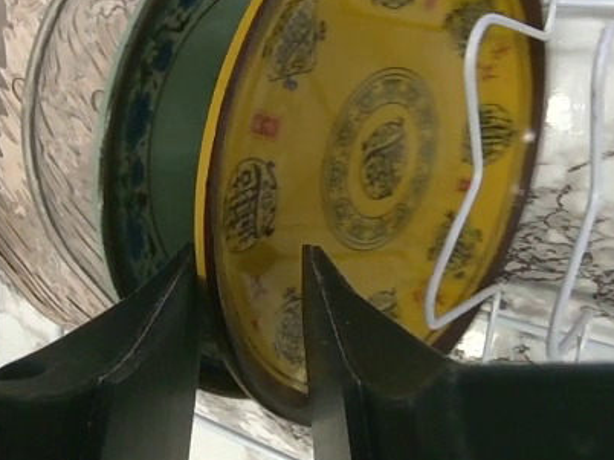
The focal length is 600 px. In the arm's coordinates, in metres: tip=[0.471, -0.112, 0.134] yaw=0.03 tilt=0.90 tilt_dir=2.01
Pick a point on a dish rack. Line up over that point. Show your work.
Dish rack: at (565, 338)
Where the gripper would land: (253, 260)
Error right in the picture: about 0.071 m
Error up in the picture: about -0.045 m
Picture right, in the arm's axes = (cos(yaw), sin(yaw)) = (cos(0.03), sin(0.03)) = (1.000, 0.030)
Picture up, in the arm's axes = (-sin(yaw), cos(yaw)) = (-0.030, 1.000)
Move = error right * picture right + error up * picture up = 0.071 * (1.000, 0.030) + (-0.045) * (-0.030, 1.000) = (0.072, -0.043) m
Target = tip + move = (0.471, -0.112) + (0.072, -0.043) = (0.543, -0.155) m
Length of the move = sqrt(0.072^2 + (-0.043)^2) = 0.084 m
Lined up already (within 0.02 m)? 0.084 >= 0.02, so no
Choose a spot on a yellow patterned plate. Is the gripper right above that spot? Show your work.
Yellow patterned plate: at (333, 150)
Where the gripper would land: (253, 260)
Error right in the picture: about 0.014 m
Error up in the picture: about 0.027 m
Picture right, in the arm's axes = (cos(yaw), sin(yaw)) = (cos(0.03), sin(0.03)) = (1.000, 0.030)
Picture up, in the arm's axes = (-sin(yaw), cos(yaw)) = (-0.030, 1.000)
Move = error right * picture right + error up * picture up = 0.014 * (1.000, 0.030) + 0.027 * (-0.030, 1.000) = (0.013, 0.027) m
Target = tip + move = (0.471, -0.112) + (0.013, 0.027) = (0.484, -0.085) m
Length of the move = sqrt(0.013^2 + 0.027^2) = 0.030 m
Lined up (within 0.02 m)? 0.030 >= 0.02, so no
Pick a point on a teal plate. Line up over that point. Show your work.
Teal plate: at (188, 17)
Where the gripper would land: (253, 260)
Error right in the picture: about -0.015 m
Error up in the picture: about 0.059 m
Picture right, in the arm's axes = (cos(yaw), sin(yaw)) = (cos(0.03), sin(0.03)) = (1.000, 0.030)
Picture up, in the arm's axes = (-sin(yaw), cos(yaw)) = (-0.030, 1.000)
Move = error right * picture right + error up * picture up = -0.015 * (1.000, 0.030) + 0.059 * (-0.030, 1.000) = (-0.017, 0.059) m
Target = tip + move = (0.471, -0.112) + (-0.017, 0.059) = (0.454, -0.053) m
Length of the move = sqrt((-0.017)^2 + 0.059^2) = 0.061 m
Lined up already (within 0.02 m)? 0.061 >= 0.02, so no
